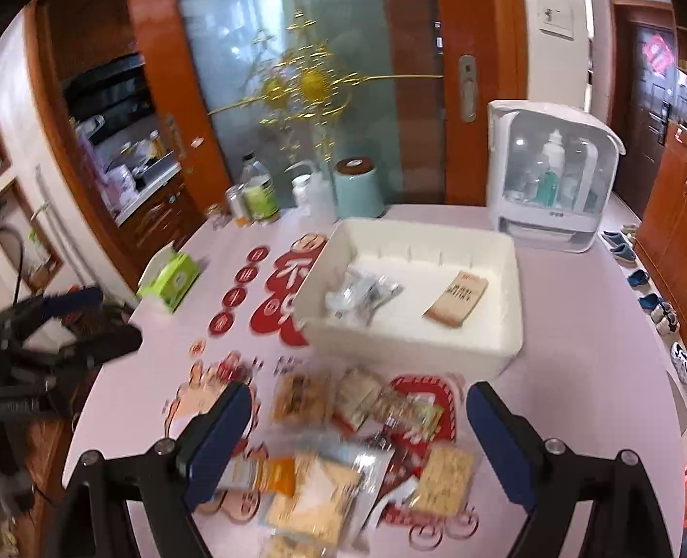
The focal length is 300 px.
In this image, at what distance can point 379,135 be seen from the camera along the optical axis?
66.2 cm

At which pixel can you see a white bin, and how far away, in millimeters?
(406,342), 348 millimeters

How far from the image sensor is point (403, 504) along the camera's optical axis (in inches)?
10.40

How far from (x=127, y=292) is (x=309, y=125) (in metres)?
1.295

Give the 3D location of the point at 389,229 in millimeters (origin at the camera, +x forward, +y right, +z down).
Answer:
(531, 82, -91)

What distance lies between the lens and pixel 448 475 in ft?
0.850

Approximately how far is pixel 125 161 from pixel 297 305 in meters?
1.621

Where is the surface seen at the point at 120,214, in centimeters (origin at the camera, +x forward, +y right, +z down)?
(114.2, -110.1, -33.7)

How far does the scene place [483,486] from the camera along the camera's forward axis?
10.19 inches

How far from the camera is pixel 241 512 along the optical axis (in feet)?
0.910

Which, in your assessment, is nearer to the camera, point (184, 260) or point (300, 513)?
point (300, 513)

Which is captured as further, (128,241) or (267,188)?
(128,241)

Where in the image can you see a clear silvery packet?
(362, 295)

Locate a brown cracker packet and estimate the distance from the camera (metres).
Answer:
(460, 295), 0.460 metres

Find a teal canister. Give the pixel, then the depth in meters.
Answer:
(358,186), 0.624 meters

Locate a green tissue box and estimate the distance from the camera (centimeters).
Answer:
(170, 278), 56.5 centimeters

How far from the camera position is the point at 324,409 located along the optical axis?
0.335 meters

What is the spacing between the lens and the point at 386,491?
0.263 m

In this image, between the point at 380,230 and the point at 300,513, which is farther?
the point at 380,230

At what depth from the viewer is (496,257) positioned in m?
0.479

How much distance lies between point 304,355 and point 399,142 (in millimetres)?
540

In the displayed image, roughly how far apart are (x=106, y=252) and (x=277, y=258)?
107.0cm
